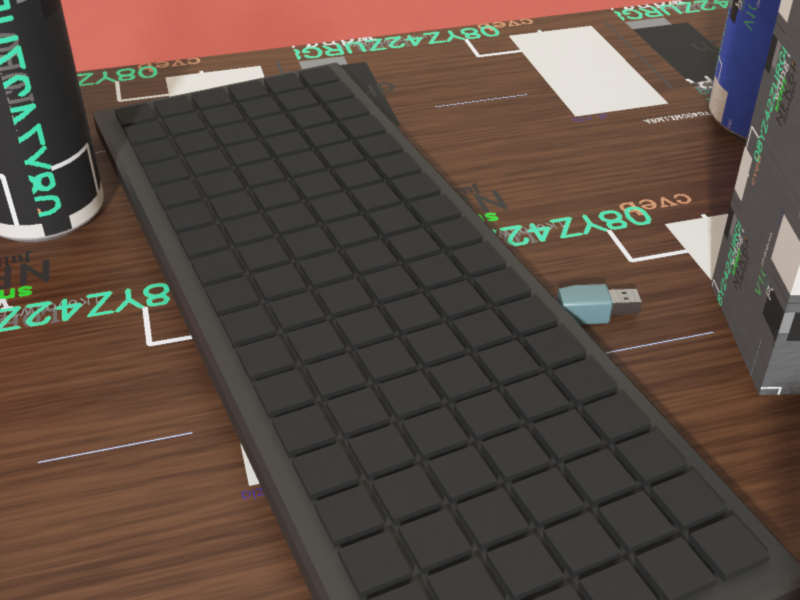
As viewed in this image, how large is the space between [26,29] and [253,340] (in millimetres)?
145

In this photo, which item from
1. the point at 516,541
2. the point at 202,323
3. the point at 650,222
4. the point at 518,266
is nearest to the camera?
the point at 516,541

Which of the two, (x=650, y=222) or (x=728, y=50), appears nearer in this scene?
(x=650, y=222)

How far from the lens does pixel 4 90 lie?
38.6cm

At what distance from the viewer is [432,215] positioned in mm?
420

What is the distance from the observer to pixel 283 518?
305 mm

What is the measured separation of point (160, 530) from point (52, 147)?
0.17 m

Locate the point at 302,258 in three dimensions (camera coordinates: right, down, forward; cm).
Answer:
(-3.8, -1.6, 39.9)

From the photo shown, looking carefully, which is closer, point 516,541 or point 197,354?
point 516,541

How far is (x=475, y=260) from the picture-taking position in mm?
396

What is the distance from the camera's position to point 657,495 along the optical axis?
305 mm

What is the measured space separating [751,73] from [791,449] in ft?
0.68

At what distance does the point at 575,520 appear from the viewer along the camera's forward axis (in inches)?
11.73

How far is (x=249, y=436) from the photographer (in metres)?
0.33

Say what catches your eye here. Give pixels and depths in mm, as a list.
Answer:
- plug (598, 302): 385 mm

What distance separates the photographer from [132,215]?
1.476 feet

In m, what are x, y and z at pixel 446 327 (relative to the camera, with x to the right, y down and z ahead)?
(0.017, 0.010, 0.365)

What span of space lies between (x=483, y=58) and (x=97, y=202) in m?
0.24
